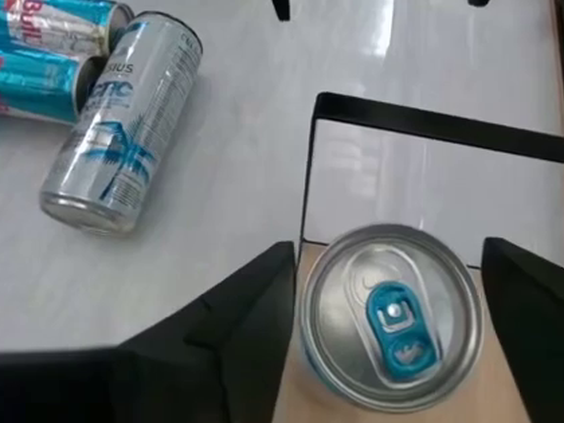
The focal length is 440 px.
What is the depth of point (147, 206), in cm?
31.5
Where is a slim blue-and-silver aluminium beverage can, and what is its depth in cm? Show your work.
Position in the image: (15, 79)
Edge pixels: (0, 113), (10, 44)
Span in the image = √((10 - 0)² + (113 - 44)²) = 70 px
Physical span ≈ 4.7 cm
Distance from the camera = focal length · physical span / span in the image = 440 · 4.7 / 70 = 29.5 cm
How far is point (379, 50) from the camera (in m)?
0.411
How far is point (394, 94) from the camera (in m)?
0.389
